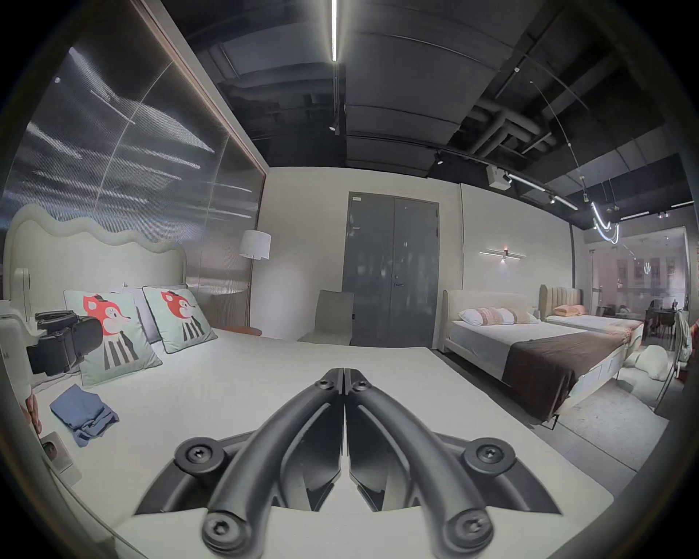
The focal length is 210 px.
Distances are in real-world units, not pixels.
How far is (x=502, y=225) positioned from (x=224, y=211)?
171.96 inches

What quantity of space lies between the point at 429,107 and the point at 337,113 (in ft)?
3.202

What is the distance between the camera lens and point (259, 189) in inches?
113.26

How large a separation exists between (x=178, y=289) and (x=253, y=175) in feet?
7.389

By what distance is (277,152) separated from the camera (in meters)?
2.996

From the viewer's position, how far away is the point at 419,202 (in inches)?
119.31

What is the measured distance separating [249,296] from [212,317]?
0.935 meters

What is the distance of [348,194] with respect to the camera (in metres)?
2.993

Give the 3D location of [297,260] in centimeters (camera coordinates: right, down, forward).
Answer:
(-74.4, -29.9, 292.6)

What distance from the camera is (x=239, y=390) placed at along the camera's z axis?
24.53 inches

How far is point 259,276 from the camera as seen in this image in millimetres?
2871

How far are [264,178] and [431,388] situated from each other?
3516 millimetres

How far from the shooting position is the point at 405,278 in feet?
9.847

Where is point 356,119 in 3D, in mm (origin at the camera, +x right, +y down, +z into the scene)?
(78, -1847, 1902)

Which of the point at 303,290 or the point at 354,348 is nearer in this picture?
the point at 354,348

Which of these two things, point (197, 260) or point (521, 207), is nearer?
point (197, 260)

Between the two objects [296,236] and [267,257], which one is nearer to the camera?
[267,257]

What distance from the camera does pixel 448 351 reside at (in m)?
2.701

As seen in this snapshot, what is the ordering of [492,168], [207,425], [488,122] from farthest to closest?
[492,168], [488,122], [207,425]

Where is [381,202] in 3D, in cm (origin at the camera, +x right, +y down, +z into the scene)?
(48.9, -120.5, 300.9)

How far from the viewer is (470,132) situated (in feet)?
8.465

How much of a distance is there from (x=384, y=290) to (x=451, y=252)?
1255mm

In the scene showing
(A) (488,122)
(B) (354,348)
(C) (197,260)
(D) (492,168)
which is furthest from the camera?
(D) (492,168)
